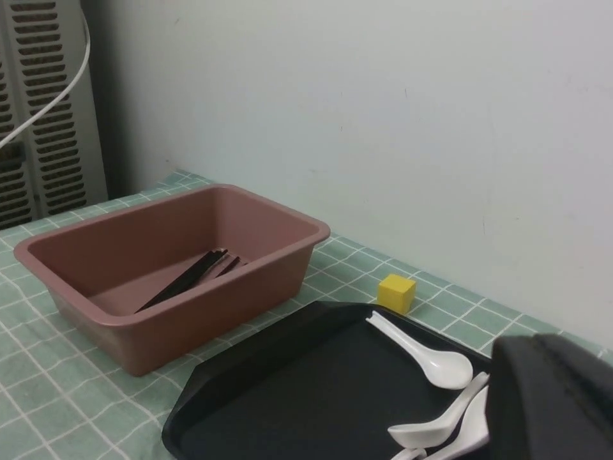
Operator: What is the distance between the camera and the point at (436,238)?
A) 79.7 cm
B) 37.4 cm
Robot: A) 79.7 cm
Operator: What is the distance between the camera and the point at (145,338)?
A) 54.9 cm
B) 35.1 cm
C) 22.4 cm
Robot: A) 54.9 cm
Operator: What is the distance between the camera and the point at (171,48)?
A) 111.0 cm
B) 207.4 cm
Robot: A) 111.0 cm
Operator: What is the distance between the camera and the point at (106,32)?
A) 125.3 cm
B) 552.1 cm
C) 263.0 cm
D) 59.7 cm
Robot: A) 125.3 cm
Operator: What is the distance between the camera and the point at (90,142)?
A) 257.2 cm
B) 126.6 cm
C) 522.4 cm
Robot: B) 126.6 cm
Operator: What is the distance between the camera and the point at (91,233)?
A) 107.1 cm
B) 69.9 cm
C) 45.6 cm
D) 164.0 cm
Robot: B) 69.9 cm
